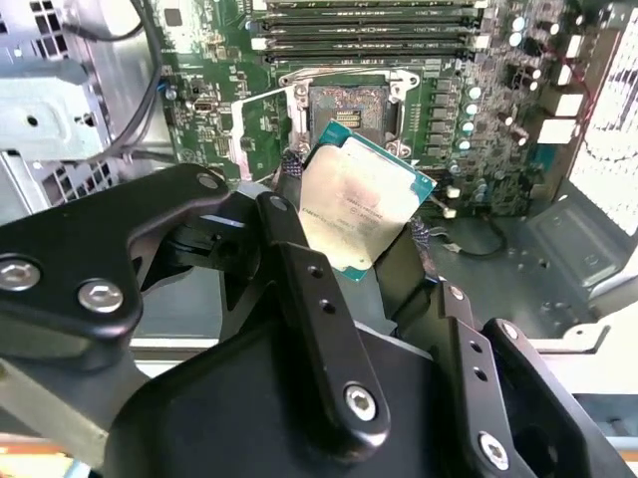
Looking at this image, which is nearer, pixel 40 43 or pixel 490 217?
pixel 40 43

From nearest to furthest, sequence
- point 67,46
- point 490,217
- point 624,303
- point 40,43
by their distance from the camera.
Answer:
point 624,303, point 40,43, point 67,46, point 490,217

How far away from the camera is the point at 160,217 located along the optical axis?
0.275ft

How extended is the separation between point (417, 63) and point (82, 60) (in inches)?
9.88

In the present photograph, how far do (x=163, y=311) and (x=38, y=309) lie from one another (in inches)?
8.56

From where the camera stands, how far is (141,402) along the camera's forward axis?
0.054 m

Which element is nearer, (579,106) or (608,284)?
(608,284)

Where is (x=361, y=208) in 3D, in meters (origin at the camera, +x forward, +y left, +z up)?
(0.145, -0.016, 0.010)

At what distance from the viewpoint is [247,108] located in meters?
0.304

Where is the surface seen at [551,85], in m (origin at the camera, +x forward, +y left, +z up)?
(0.280, -0.168, 0.109)

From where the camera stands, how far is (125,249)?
7.2 centimetres

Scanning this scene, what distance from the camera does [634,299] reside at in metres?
0.215

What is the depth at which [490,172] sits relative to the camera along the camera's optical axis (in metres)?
0.330

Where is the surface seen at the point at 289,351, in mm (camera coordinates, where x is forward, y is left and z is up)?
(73, 5, -21)

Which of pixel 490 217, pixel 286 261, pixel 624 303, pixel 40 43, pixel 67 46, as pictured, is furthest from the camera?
pixel 490 217

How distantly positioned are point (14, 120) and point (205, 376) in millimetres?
249

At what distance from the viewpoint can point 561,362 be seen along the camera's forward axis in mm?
236

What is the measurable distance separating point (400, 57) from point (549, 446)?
0.259 m

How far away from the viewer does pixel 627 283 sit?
22.1 cm

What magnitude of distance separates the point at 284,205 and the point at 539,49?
0.243 metres

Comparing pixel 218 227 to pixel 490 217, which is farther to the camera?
pixel 490 217

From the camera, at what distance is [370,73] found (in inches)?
11.23

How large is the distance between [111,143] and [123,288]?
0.222 metres
